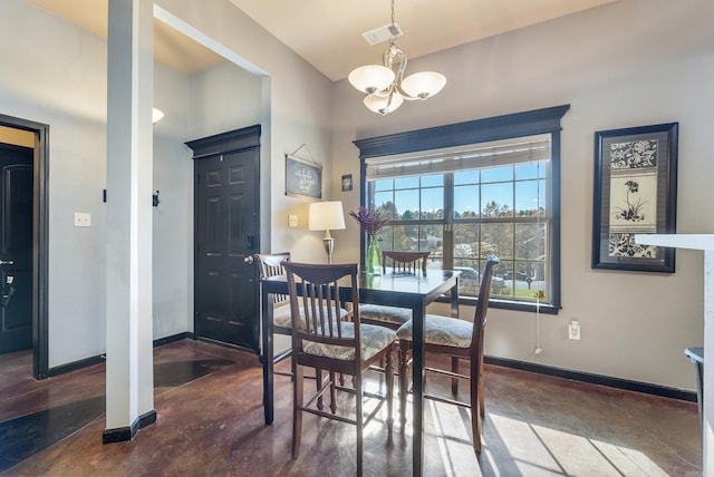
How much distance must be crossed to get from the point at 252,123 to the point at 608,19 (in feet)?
10.3

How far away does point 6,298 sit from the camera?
3.07 meters

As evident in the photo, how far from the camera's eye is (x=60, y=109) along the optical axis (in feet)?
8.63

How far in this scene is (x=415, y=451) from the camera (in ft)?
4.86

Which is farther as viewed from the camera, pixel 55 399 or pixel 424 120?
pixel 424 120

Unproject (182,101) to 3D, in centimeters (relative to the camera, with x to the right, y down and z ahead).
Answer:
(-198, -155, 357)

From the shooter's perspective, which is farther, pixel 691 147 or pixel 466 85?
pixel 466 85

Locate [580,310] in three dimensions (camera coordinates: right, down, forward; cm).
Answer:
(182, 59, 256)

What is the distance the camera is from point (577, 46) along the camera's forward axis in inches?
100

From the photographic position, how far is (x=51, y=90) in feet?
8.46

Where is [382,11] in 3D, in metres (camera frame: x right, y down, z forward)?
(0.20, -1.84, 2.56)

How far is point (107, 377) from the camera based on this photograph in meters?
1.83

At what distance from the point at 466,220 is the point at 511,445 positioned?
1859mm

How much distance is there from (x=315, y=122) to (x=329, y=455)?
2.99 m

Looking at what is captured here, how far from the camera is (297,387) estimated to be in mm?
1672

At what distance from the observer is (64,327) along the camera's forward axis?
105 inches

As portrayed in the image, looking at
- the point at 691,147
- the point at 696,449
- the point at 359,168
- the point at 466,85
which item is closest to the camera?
the point at 696,449

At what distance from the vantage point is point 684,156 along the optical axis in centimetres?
223

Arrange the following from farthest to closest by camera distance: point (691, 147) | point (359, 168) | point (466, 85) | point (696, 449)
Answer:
point (359, 168)
point (466, 85)
point (691, 147)
point (696, 449)

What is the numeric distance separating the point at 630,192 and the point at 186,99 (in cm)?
438

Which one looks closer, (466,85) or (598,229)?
(598,229)

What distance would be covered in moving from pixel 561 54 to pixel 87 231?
4355mm

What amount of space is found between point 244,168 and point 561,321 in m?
3.24
